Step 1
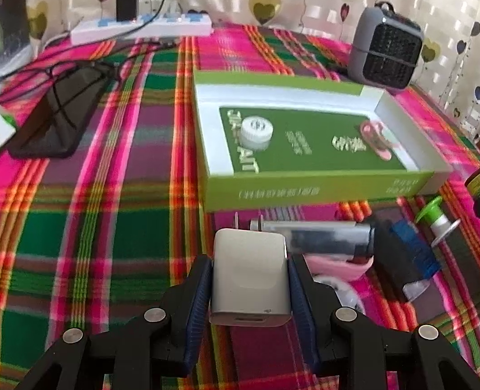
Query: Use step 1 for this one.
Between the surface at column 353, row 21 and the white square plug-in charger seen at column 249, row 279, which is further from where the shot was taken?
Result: surface at column 353, row 21
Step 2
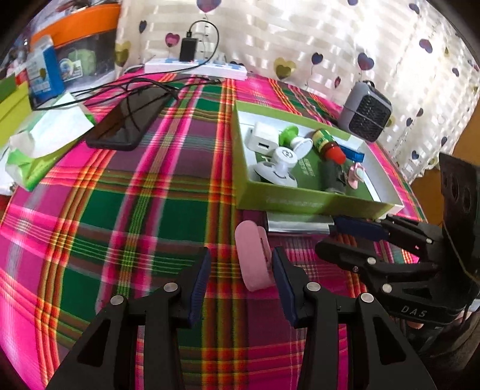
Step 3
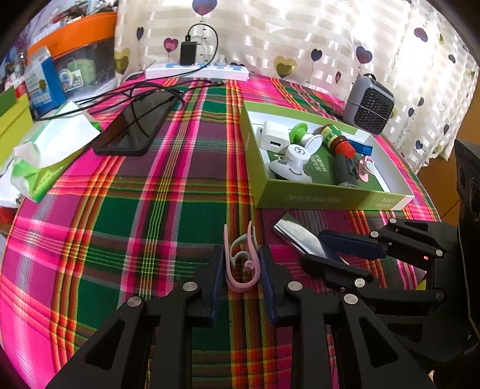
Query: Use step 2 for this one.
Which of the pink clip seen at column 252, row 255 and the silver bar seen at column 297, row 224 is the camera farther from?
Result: silver bar
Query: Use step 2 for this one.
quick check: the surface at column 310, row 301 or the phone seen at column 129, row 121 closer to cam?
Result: surface at column 310, row 301
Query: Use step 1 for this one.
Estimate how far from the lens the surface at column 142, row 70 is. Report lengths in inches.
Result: 12.3
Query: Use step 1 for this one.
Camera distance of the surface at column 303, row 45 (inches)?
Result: 18.8
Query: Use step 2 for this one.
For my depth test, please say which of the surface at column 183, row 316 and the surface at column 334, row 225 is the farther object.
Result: surface at column 334, row 225
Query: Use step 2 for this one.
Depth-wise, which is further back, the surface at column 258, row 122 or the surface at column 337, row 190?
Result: surface at column 258, row 122
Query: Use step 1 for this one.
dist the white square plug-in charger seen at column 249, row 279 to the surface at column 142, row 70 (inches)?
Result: 12.1
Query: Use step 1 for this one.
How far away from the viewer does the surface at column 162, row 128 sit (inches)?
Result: 9.4
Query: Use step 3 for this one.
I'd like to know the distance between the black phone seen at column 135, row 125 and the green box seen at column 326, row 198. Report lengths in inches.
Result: 9.1
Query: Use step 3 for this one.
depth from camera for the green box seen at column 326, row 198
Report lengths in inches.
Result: 6.0
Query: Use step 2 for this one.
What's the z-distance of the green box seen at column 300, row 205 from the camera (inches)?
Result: 6.2
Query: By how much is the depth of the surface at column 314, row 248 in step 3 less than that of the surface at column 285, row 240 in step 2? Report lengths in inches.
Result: 0.8
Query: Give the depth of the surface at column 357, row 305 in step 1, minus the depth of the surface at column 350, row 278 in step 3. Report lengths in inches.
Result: 1.7
